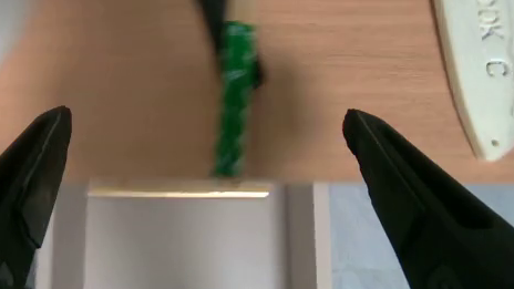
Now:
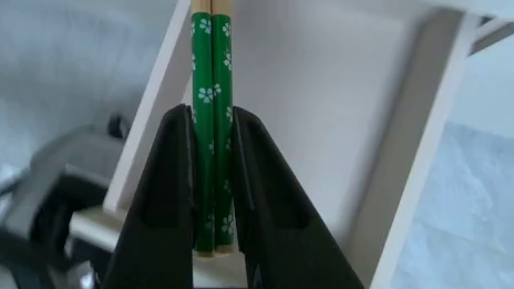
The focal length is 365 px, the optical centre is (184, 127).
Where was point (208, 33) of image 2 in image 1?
moved
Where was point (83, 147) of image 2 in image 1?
out of view
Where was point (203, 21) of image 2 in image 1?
moved
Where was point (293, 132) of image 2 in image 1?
[205, 281]
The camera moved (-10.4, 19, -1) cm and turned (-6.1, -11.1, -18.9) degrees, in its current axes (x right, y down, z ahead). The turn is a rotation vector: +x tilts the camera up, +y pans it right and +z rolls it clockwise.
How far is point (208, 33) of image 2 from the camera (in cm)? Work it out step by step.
Same point in image 1: it moved, so can't triangulate
Depth: about 13.2 cm
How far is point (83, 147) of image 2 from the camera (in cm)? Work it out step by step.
Same point in image 1: out of view, so can't triangulate
Depth: about 87.9 cm
